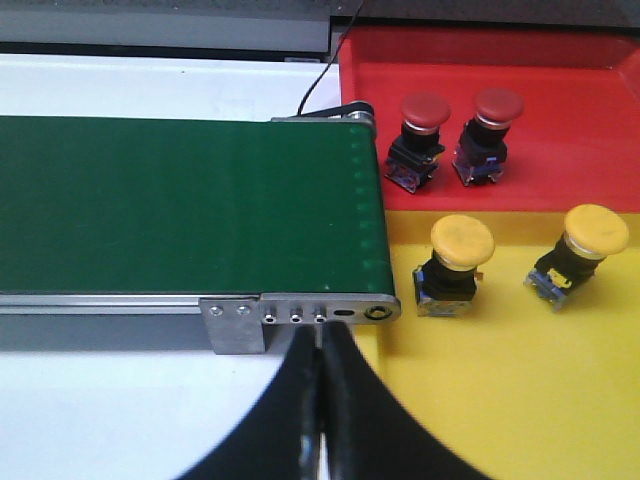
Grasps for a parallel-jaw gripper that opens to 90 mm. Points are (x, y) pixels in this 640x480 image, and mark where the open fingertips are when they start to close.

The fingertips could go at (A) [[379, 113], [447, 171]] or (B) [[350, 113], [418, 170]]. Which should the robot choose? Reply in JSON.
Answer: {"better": "A", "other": "slips"}

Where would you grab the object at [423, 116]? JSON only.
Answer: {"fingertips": [[382, 130], [457, 144]]}

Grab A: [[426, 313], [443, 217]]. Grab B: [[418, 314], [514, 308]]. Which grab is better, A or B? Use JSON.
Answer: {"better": "A", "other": "slips"}

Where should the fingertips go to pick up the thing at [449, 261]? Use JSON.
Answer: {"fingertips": [[407, 268], [497, 263]]}

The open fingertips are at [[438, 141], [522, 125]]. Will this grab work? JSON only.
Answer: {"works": false, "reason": "blocked"}

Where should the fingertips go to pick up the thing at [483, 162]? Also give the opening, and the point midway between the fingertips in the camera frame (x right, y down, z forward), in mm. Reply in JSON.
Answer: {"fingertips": [[456, 137], [521, 126]], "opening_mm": 57, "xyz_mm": [134, -79, 397]}

